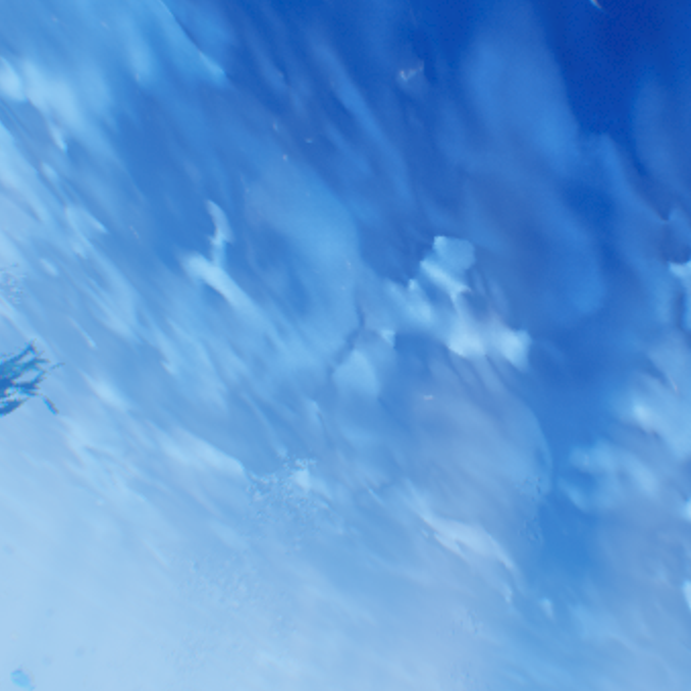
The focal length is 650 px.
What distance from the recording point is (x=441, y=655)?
26.7m

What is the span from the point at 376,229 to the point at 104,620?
2242 inches

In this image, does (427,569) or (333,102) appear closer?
(333,102)

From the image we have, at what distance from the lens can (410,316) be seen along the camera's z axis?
13.6m

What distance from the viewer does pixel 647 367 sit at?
36.6 ft

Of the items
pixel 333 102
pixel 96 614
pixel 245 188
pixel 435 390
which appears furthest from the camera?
pixel 96 614

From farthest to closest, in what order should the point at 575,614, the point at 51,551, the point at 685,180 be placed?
1. the point at 51,551
2. the point at 575,614
3. the point at 685,180

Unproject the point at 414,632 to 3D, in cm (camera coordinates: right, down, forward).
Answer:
(288, 1075, 2647)

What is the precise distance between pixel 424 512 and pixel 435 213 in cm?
1071

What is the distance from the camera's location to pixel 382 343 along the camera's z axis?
14732 mm

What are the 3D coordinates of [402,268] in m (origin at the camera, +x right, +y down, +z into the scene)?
(1.17, -1.56, 12.67)

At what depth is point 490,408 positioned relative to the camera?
14359mm

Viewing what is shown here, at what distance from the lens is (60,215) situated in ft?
59.3

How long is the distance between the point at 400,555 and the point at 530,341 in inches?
477

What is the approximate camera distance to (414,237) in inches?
469

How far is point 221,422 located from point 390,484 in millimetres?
6094

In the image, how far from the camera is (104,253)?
60.0 feet

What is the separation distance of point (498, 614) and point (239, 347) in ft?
39.2

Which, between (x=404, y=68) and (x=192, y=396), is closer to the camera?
(x=404, y=68)

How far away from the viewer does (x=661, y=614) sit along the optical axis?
16.6m

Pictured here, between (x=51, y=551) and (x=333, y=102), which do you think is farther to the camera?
(x=51, y=551)

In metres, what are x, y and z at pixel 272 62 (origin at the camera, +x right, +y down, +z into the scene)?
(-1.21, -4.82, 10.80)

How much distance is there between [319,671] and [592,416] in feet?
97.9
